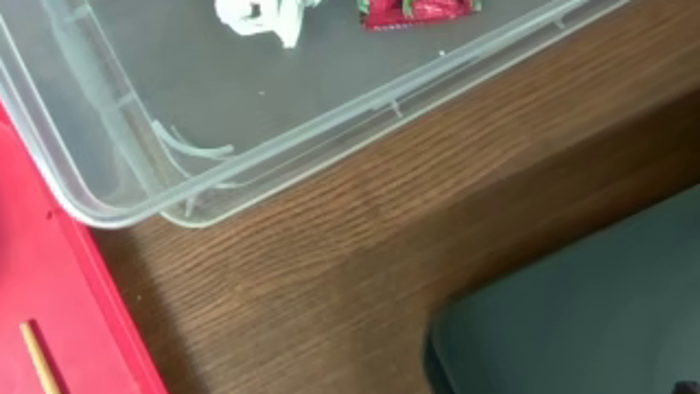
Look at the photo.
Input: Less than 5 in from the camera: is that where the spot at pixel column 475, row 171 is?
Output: No
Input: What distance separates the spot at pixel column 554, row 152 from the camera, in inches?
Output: 12.9
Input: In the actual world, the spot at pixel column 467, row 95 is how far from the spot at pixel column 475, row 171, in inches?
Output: 1.4
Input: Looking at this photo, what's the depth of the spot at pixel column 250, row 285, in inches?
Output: 12.8
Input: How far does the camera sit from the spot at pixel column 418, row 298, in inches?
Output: 12.8
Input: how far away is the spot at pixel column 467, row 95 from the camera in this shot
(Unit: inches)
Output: 12.9
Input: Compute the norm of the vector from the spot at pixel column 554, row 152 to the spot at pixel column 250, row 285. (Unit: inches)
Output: 6.0
